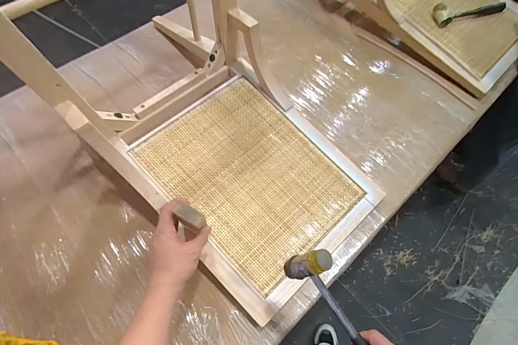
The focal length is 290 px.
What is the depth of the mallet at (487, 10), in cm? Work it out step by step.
Edge pixels: (431, 12), (503, 11)
True span ≈ 22.9 cm
Apparent span = √((503 - 431)² + (12 - 11)²) = 72 px
Distance from the camera = focal length · true span / apparent span = 290 · 22.9 / 72 = 92.2 cm
